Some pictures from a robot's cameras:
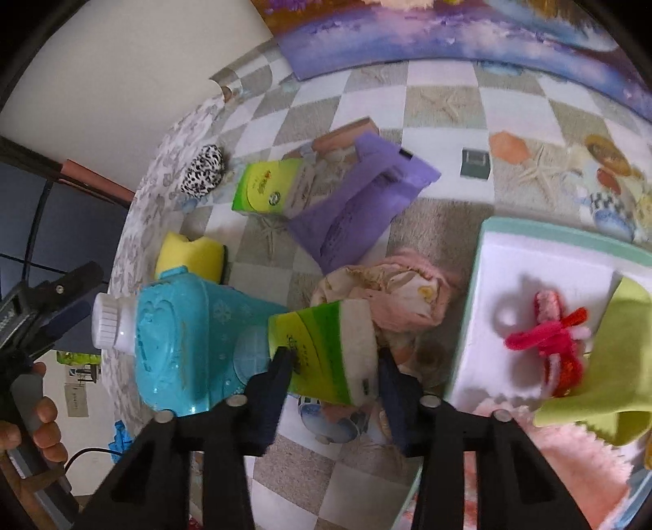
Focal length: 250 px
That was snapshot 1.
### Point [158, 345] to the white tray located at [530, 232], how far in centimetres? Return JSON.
{"answer_cm": 19.7}

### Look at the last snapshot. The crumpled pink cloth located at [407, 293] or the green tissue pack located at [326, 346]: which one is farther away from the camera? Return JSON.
{"answer": "crumpled pink cloth"}

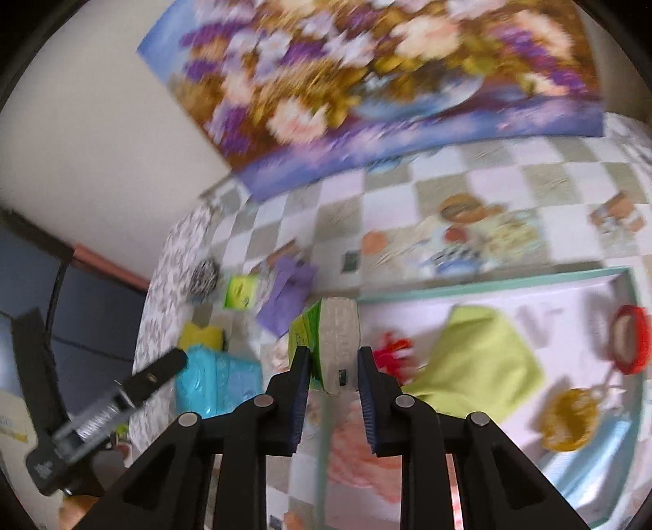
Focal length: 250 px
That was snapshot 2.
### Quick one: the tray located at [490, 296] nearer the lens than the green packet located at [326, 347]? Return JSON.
{"answer": false}

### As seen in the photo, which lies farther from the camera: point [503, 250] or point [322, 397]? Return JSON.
{"answer": "point [322, 397]"}

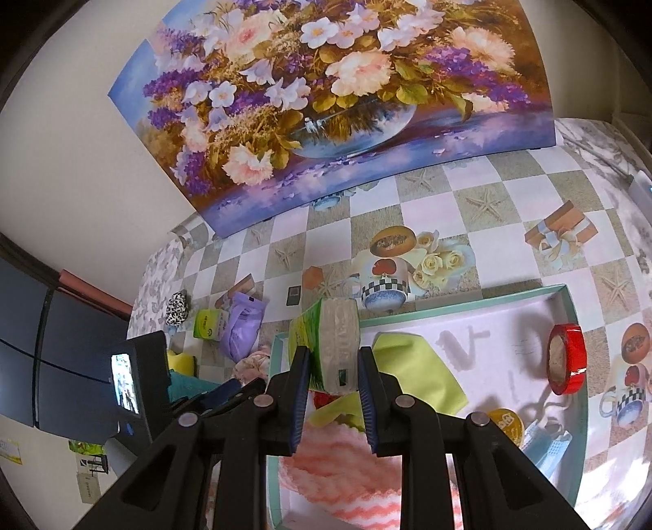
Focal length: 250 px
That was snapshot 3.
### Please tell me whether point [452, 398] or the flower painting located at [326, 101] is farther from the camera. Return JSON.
{"answer": "flower painting located at [326, 101]"}

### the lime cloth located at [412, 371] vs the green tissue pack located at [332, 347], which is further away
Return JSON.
{"answer": "lime cloth"}

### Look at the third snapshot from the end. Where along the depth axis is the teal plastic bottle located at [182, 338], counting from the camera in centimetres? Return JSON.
{"answer_cm": 9.7}

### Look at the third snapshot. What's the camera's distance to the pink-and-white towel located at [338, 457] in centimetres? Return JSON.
{"answer_cm": 19.7}

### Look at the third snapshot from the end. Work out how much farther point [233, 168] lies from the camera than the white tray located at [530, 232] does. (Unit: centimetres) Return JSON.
{"answer_cm": 15.5}

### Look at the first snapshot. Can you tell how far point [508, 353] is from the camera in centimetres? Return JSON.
{"answer_cm": 10.7}

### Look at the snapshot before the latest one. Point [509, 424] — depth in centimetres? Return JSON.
{"answer_cm": 14.1}

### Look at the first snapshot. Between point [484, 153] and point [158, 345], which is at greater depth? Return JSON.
{"answer": "point [484, 153]"}

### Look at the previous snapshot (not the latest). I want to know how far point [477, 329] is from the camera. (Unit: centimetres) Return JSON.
{"answer_cm": 17.2}

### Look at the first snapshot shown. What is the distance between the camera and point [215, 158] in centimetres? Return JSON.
{"answer_cm": 22.6}

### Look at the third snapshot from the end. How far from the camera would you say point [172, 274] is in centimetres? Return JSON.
{"answer_cm": 11.9}

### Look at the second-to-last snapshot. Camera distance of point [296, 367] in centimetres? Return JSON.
{"answer_cm": 10.2}

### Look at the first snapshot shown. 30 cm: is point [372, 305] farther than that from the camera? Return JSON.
{"answer": false}

